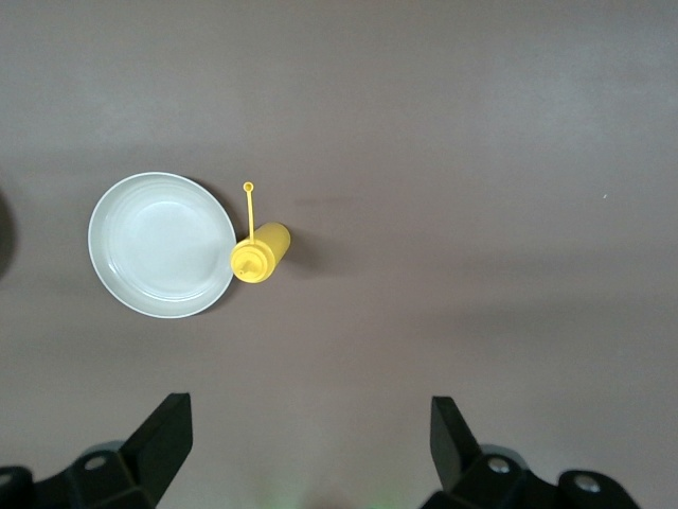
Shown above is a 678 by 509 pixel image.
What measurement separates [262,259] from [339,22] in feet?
1.034

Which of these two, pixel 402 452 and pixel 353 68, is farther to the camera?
pixel 402 452

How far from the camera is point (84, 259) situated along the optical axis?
22.48 inches

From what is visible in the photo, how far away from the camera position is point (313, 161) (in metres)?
0.540

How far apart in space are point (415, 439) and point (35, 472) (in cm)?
60.1

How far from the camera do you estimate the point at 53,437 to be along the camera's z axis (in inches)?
24.81

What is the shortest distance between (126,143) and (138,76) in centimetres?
8.6

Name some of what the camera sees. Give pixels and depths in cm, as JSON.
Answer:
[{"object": "yellow bottle", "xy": [262, 253], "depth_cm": 41.6}]

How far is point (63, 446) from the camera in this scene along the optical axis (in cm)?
63.4

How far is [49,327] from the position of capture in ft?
1.944

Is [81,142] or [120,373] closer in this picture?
[81,142]

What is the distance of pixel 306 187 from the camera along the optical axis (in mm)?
547

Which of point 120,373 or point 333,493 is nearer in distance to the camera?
point 120,373

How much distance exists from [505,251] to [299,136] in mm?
321

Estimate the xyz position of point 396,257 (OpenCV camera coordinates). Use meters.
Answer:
(0.076, 0.001, 0.566)

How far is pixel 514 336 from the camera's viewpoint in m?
0.592

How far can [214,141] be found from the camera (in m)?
0.536

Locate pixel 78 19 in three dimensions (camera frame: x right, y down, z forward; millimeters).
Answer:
(-327, -294, 505)
